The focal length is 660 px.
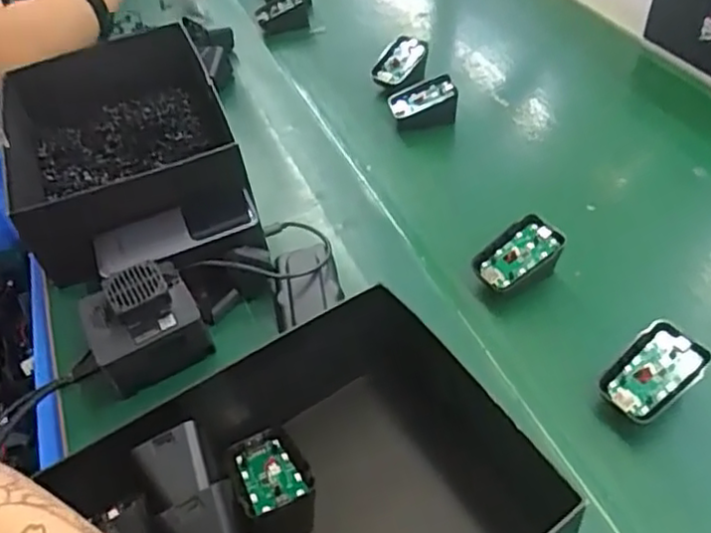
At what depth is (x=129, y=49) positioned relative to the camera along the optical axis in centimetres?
69.9

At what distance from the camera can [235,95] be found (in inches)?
30.04

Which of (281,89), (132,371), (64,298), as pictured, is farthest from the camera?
(281,89)

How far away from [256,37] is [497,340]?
1.940ft

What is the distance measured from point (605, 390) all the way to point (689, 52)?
19.58 inches

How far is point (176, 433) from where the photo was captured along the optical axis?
384 millimetres

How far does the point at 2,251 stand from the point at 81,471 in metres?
0.605

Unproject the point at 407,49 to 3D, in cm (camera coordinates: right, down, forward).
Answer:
(5.9, -24.7, 75.4)

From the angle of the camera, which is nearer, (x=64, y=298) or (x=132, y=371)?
(x=132, y=371)

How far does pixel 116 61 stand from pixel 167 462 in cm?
47.8

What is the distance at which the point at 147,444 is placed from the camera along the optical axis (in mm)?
380

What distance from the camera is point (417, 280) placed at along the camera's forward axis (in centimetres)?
52.8

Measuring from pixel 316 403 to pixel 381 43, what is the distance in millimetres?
474

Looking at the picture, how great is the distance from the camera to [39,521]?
0.276 m

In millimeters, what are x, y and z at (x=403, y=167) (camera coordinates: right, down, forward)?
(54, -111, 745)

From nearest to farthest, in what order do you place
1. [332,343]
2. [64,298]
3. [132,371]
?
[332,343] → [132,371] → [64,298]

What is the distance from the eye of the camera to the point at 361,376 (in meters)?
0.470

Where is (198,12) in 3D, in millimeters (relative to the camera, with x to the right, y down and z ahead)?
(-218, -353, 923)

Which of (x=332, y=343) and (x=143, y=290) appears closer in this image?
(x=332, y=343)

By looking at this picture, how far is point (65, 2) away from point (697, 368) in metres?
0.741

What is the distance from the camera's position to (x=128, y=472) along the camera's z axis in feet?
1.249

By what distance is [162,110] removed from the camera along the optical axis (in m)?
0.680
